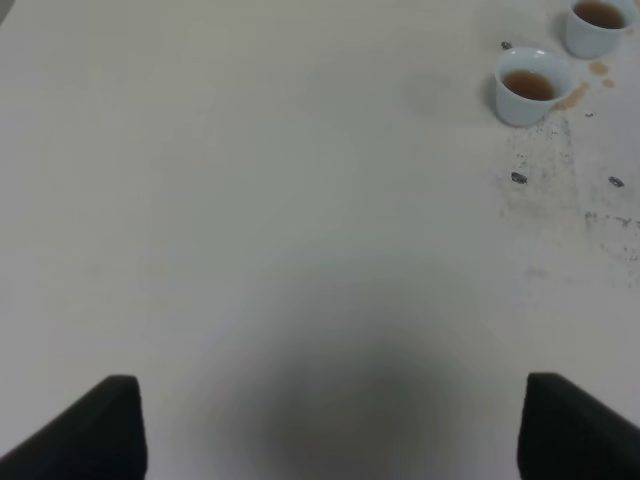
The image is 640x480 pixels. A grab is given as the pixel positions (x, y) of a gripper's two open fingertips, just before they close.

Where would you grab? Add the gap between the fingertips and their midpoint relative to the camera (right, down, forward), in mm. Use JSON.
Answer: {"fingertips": [[473, 83], [573, 119]], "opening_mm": 79, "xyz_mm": [150, -108, 464]}

